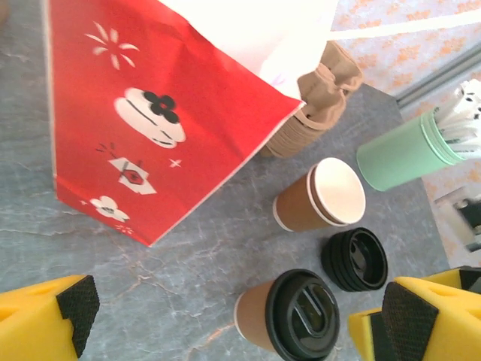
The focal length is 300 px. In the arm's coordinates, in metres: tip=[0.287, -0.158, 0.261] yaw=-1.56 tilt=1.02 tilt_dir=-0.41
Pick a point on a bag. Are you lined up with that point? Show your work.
Bag: at (154, 124)
Going straight down, the gripper lands at: (104, 310)
Gap right in the picture ~ -0.022 m (as if seen from straight overhead; perspective puts the point's pixel right of the landing spot)
Gap up in the picture ~ 0.086 m
Picture right, in the arm's axes = (cos(yaw), sin(yaw)) = (cos(-1.56), sin(-1.56)) = (0.011, -1.000)
Picture up, in the arm's axes = (-sin(yaw), cos(yaw)) = (1.000, 0.011)
Move = gap right * picture right + gap up * picture up = -0.022 * (0.011, -1.000) + 0.086 * (1.000, 0.011) = (0.086, 0.023) m
New position = tip + move = (0.287, -0.158) + (0.086, 0.023) = (0.373, -0.135) m
Distance to move = sqrt(0.086**2 + 0.023**2) = 0.089 m
Lined up (within 0.02 m)? 0.089 >= 0.02, so no
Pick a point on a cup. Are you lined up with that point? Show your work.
Cup: at (288, 315)
Going straight down, the gripper lands at: (104, 310)
Gap right in the picture ~ 0.138 m
Gap up in the picture ~ -0.005 m
Picture right, in the arm's axes = (cos(yaw), sin(yaw)) = (cos(-1.56), sin(-1.56)) = (0.011, -1.000)
Picture up, in the arm's axes = (-sin(yaw), cos(yaw)) = (1.000, 0.011)
Move = gap right * picture right + gap up * picture up = 0.138 * (0.011, -1.000) + (-0.005) * (1.000, 0.011) = (-0.003, -0.138) m
New position = tip + move = (0.287, -0.158) + (-0.003, -0.138) = (0.284, -0.296) m
Distance to move = sqrt((-0.003)**2 + (-0.138)**2) = 0.138 m
Lined up (within 0.02 m)? 0.138 >= 0.02, so no
